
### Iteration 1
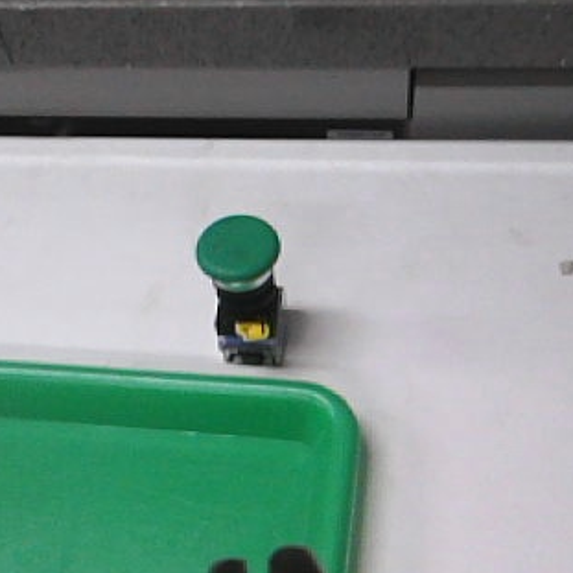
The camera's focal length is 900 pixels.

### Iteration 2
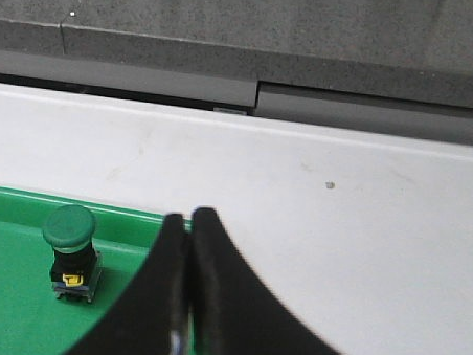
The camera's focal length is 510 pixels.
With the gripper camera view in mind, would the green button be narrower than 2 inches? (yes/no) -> Yes.
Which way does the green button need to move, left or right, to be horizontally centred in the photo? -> Right.
